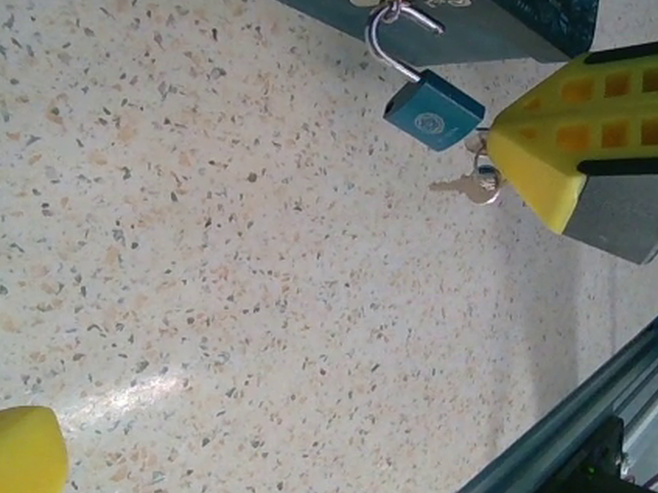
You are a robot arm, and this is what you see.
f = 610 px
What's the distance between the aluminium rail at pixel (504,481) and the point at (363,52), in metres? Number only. 0.291
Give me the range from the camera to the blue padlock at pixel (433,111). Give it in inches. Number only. 7.6
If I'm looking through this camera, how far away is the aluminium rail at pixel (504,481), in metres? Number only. 0.389
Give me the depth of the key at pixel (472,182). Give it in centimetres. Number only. 20.7
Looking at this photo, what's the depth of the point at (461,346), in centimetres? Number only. 32.4
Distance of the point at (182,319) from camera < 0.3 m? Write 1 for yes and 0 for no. 1
